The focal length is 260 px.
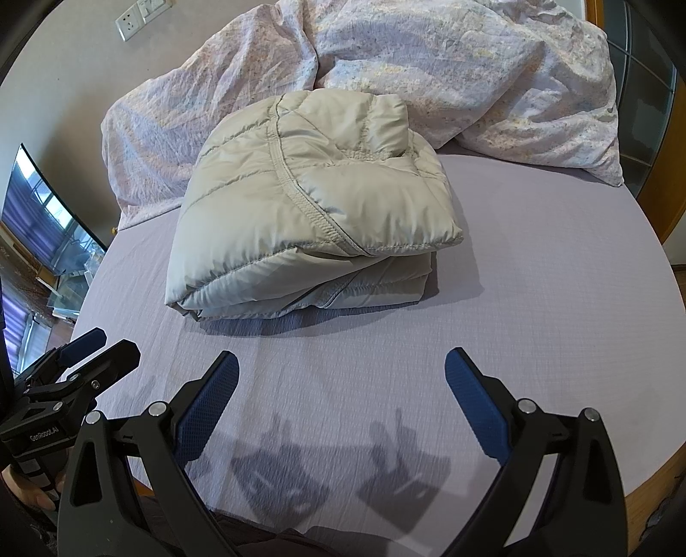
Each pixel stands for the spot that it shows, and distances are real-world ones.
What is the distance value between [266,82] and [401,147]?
0.276 metres

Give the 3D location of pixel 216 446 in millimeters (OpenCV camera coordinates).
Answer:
(-129, 169, 209)

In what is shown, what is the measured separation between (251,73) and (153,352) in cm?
45.0

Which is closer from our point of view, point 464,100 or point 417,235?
point 417,235

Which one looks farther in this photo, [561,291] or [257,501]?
[561,291]

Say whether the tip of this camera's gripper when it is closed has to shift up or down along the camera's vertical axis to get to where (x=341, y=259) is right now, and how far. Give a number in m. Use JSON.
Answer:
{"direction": "up", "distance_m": 0.052}

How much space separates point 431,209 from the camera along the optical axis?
0.633ft

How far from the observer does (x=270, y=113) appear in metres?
0.269

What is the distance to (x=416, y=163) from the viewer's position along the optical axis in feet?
0.838

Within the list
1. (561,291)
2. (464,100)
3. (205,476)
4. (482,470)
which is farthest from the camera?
(464,100)

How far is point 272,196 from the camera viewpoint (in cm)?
20.1

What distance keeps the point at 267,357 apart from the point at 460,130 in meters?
0.407

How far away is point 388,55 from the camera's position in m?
0.289

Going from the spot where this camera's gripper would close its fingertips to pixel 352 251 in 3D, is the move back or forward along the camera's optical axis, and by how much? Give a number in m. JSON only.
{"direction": "forward", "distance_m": 0.067}

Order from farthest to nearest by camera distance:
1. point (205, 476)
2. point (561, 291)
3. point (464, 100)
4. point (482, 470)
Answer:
1. point (464, 100)
2. point (561, 291)
3. point (205, 476)
4. point (482, 470)

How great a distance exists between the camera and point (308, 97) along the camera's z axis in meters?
0.273

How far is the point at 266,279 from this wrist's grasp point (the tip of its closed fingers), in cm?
10.1

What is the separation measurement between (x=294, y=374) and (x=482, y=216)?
285mm

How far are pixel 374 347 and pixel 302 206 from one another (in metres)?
0.140

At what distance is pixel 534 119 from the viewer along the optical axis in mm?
276

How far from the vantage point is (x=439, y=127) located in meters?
0.336

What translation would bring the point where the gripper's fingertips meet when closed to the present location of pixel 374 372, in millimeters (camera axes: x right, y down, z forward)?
(26, 46, 99)

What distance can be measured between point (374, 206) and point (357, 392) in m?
0.156

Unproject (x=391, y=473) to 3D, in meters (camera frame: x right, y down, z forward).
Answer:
(0.040, 0.161, 0.176)

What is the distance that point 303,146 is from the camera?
24.0 centimetres

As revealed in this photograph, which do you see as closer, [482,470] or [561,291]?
[482,470]

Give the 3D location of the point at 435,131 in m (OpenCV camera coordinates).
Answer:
(0.140, -0.227, 0.344)
